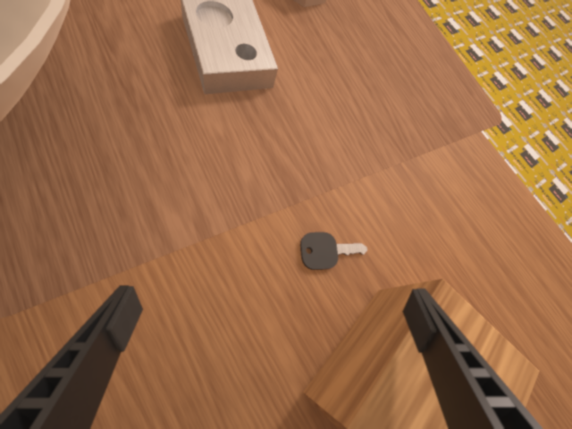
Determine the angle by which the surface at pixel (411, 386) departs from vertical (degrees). 90
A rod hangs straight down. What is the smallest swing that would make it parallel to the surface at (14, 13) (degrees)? 44
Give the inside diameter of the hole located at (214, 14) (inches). 0.9
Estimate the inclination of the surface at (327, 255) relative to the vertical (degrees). 90
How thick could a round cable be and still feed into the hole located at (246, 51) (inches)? 0.6
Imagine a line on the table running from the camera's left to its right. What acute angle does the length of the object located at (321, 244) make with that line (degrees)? 5
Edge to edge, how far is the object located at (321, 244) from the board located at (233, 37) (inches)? 4.2
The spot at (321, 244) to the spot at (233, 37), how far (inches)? 5.7
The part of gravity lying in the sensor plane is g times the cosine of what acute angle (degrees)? 66
